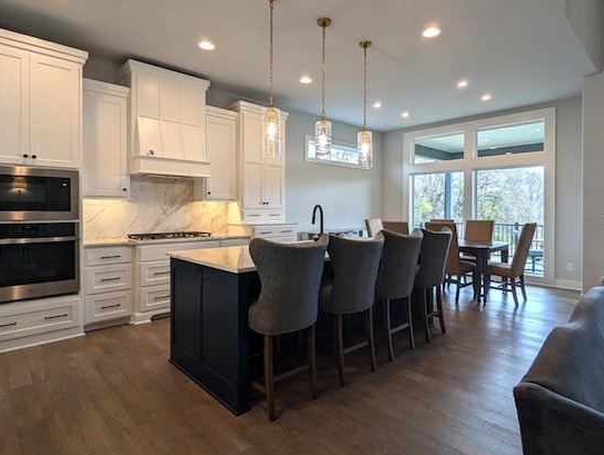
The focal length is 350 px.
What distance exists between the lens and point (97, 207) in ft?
13.5

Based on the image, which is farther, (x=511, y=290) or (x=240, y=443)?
(x=511, y=290)

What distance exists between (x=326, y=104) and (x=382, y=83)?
123cm

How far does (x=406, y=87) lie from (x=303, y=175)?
236 cm

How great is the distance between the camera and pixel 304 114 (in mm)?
6247

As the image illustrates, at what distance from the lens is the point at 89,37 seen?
351 centimetres

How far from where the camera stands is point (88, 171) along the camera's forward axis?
3.79m

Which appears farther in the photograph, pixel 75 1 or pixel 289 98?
pixel 289 98

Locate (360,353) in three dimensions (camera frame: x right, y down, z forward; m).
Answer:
(0.52, 1.09, 3.07)

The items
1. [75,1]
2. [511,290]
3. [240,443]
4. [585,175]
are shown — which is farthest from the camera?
[511,290]

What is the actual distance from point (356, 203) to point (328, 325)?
178 inches

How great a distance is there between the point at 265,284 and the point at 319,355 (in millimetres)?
1257

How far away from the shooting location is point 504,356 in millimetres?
2922

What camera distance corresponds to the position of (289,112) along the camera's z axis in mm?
6052

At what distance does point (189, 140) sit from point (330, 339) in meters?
2.91

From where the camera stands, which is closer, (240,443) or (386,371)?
(240,443)

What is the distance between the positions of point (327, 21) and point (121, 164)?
271cm

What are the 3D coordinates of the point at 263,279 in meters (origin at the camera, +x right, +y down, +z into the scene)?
(-0.23, 0.31, 2.10)

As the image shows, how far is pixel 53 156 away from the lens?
3352 mm

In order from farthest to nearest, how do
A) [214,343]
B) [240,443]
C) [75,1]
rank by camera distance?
[75,1] → [214,343] → [240,443]

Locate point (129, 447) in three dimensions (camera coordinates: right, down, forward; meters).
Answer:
(-0.89, 1.14, 1.90)

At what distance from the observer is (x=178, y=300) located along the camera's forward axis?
2819mm

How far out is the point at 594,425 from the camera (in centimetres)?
79
